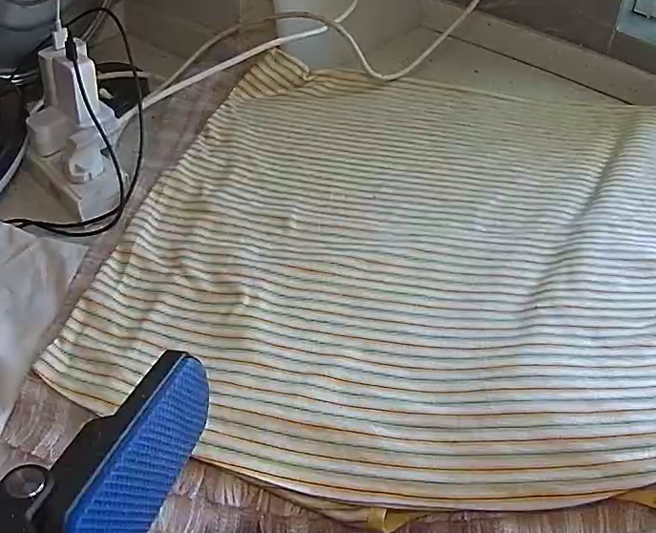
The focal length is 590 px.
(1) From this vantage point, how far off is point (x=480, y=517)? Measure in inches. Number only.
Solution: 12.0
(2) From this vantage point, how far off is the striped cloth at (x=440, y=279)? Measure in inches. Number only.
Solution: 16.1
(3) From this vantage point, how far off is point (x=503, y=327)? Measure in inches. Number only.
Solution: 14.7
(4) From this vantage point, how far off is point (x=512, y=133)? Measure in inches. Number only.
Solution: 21.8
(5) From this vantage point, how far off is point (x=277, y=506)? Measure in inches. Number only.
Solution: 12.3
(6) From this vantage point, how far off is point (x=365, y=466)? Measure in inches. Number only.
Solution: 12.7
